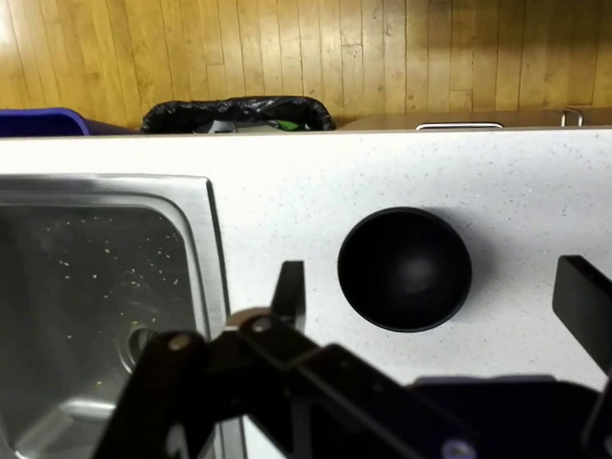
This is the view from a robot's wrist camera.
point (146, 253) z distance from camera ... 0.678 m.
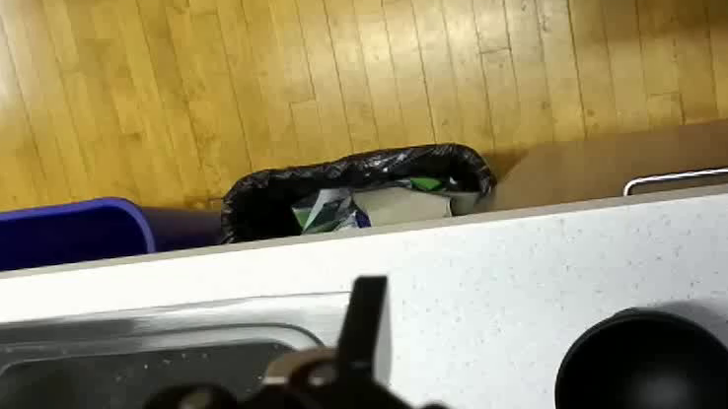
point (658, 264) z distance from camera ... 0.490 m.
